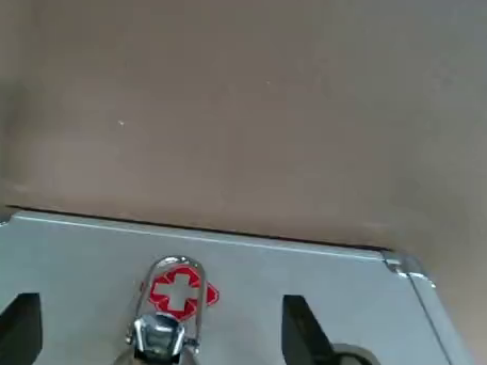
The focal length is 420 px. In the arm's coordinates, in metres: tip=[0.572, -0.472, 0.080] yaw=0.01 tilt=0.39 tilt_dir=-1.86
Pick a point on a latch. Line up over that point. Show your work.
Latch: at (162, 336)
Spot straight below the gripper: (191, 186)
Offset right in the image ≈ 0.001 m
Offset up in the image ≈ -0.009 m
Image right, in the arm's axes = (cos(yaw), sin(yaw)) = (cos(0.01), sin(0.01)) = (1.000, 0.010)
Image up, in the arm's axes = (-sin(yaw), cos(yaw)) = (-0.010, 1.000)
Move = offset right × image right + offset up × image up = 0.001 × (1.000, 0.010) + (-0.009) × (-0.010, 1.000) = (0.001, -0.009) m
Goal = tip + move = (0.572, -0.472) + (0.001, -0.009) = (0.573, -0.481) m
Length of the move = √(0.001² + (-0.009)²) = 0.009 m
Lined up before moving (within 0.02 m)? 0.009 < 0.02, so yes
